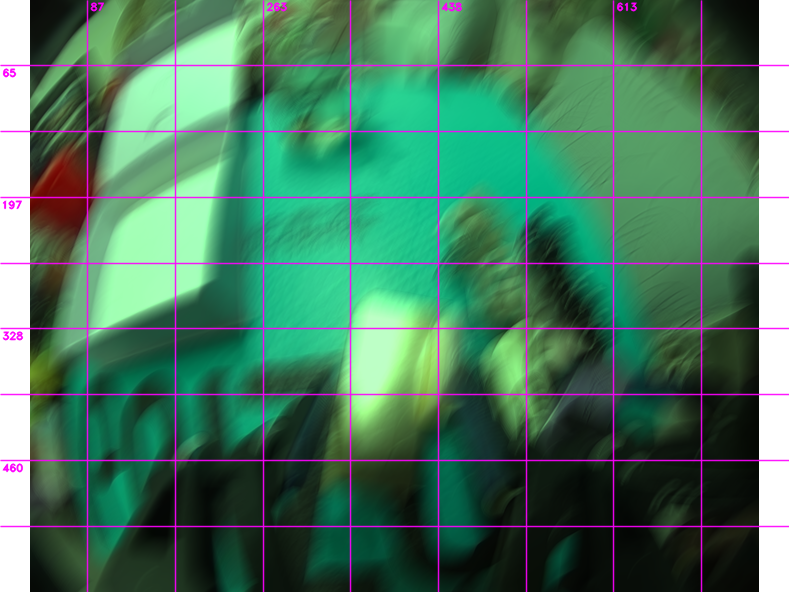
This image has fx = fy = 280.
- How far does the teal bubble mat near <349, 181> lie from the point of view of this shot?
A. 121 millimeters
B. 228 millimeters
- B
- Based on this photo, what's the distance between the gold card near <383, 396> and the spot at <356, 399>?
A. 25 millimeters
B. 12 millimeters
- B
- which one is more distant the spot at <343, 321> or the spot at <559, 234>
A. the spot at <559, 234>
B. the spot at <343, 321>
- B
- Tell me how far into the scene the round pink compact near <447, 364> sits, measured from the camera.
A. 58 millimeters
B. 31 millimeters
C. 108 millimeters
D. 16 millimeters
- C
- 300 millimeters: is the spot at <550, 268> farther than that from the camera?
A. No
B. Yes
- A
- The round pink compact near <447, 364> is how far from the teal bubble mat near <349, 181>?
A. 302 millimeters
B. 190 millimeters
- B
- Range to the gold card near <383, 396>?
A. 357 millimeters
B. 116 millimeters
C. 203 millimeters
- B
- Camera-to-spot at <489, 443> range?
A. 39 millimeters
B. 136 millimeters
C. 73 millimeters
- C
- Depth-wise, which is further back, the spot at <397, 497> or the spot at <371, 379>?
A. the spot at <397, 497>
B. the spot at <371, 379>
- A
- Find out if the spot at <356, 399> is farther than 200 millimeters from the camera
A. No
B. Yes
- A
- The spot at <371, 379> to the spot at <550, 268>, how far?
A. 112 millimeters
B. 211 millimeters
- A
